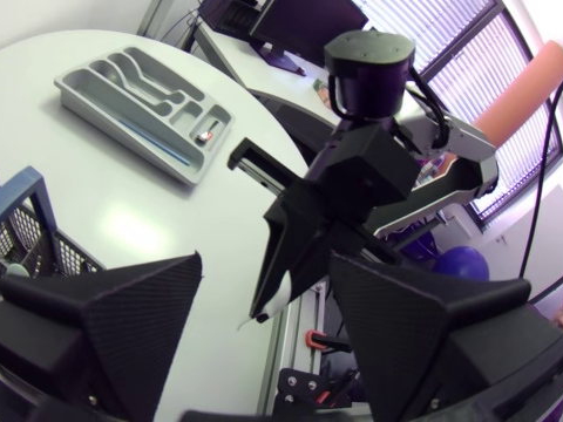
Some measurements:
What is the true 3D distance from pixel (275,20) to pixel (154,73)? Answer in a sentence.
Pixel (275,20) and pixel (154,73) are 69.8 centimetres apart.
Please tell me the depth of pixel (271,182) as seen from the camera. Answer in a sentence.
The estimated depth of pixel (271,182) from the camera is 19.4 centimetres.
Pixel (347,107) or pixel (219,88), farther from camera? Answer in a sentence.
Checking pixel (347,107) against pixel (219,88), the farther from the camera turns out to be pixel (219,88).
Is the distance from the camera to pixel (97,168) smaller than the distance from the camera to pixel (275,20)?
yes
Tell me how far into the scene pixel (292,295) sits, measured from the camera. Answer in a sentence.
Relative to the camera, pixel (292,295) sits at a depth of 17.9 centimetres.
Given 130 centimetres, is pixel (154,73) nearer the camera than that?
yes
